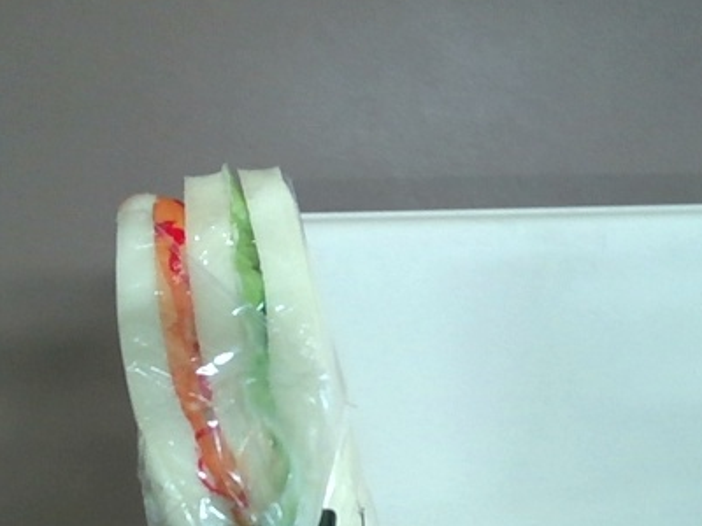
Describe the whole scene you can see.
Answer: A sandwich in clear plastic wrap stands on the left, with white bread and layers of orange-red and green filling. To its right is a plain, pale white surface with a straight far edge. The background behind them is a plain grey-brown.
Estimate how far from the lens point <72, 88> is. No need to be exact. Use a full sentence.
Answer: Along the camera's viewing axis, point <72, 88> is 0.39 m out.
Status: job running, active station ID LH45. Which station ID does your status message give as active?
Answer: The active station ID is LH45.
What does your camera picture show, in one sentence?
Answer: It shows a plastic-wrapped sandwich with colourful fillings beside a flat white surface, against a grey-brown background.
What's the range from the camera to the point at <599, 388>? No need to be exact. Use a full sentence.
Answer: As far as I can tell, the point at <599, 388> is 0.44 m from the camera.
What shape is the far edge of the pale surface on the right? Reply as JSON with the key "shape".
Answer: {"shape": "straight"}
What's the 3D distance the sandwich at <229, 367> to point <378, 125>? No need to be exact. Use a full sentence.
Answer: The distance of the sandwich at <229, 367> from point <378, 125> is about 0.29 m.
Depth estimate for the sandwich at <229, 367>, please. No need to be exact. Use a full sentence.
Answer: The sandwich at <229, 367> is at a depth of 0.15 m.
